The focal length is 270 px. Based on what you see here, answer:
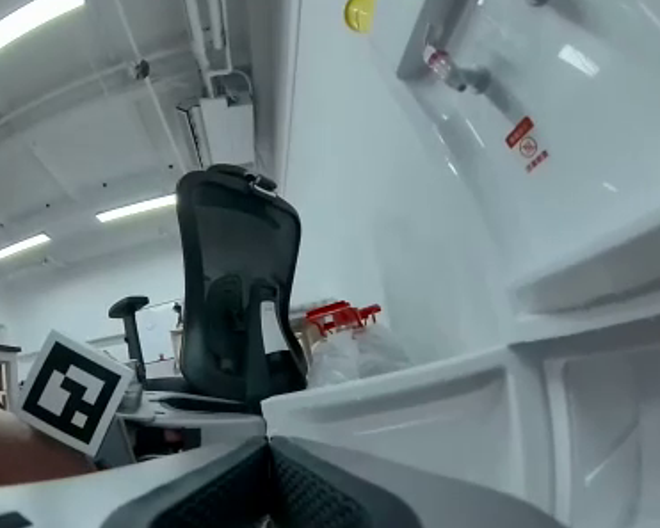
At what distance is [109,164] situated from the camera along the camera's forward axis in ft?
9.371

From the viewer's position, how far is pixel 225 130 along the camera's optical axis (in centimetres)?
264.3

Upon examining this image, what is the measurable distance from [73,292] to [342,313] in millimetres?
5555

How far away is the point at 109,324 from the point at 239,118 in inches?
153.35

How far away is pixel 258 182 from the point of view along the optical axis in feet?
2.699

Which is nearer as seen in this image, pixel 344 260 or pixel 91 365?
pixel 91 365

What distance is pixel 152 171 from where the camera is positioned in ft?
10.931

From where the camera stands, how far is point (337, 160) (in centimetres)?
138.7

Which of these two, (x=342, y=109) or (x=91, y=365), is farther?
(x=342, y=109)

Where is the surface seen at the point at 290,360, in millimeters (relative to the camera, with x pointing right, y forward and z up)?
(-109, 745, -281)

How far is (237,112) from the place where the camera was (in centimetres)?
250.0

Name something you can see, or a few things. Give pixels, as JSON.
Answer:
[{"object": "door", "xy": [417, 409]}]

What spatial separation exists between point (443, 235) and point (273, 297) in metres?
0.524

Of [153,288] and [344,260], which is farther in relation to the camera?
[153,288]

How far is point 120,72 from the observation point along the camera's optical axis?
205.8 cm

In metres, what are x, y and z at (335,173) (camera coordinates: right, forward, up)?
(0.037, 1.457, 0.491)

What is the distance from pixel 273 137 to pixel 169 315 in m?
2.948

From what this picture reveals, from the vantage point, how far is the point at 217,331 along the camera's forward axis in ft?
2.165
